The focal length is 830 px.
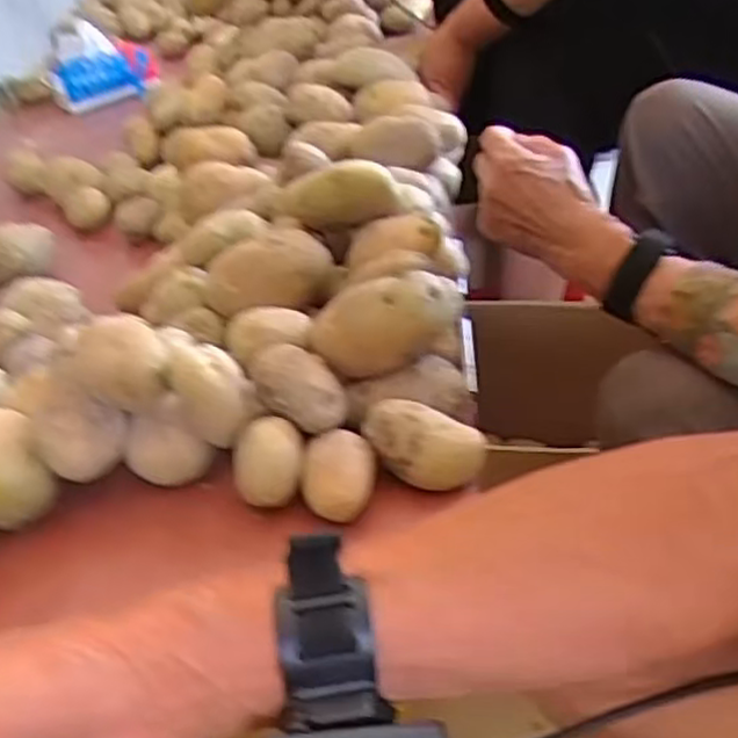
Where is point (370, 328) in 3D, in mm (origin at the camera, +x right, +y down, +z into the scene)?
(2, -27, 569)

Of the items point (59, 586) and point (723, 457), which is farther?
point (59, 586)

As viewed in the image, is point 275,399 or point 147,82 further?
point 147,82

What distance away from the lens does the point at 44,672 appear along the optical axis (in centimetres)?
28.3

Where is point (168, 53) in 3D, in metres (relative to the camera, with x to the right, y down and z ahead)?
(-0.353, -0.555, 1.527)

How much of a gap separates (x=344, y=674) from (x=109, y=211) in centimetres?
76.5

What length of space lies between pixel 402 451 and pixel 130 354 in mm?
192

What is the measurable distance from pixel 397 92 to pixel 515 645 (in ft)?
2.42

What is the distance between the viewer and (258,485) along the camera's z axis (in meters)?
0.55

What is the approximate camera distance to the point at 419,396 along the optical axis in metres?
0.58

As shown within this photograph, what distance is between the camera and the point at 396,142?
840 mm

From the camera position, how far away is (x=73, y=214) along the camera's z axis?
97.3cm

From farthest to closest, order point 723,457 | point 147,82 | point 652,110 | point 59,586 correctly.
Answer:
point 147,82 → point 652,110 → point 59,586 → point 723,457

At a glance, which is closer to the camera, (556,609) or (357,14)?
(556,609)

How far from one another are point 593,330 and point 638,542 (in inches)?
29.77

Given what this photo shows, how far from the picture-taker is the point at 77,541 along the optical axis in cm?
57.3

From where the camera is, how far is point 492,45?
45.12 inches

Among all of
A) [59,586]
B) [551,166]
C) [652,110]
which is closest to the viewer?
[59,586]

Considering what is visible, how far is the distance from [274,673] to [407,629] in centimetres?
5.2

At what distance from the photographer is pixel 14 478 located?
560mm

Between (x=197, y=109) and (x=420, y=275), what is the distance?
58.2cm

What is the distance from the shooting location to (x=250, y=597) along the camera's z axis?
308 millimetres

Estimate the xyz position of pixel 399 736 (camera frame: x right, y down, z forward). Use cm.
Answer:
(1.1, 13.6, 29.9)
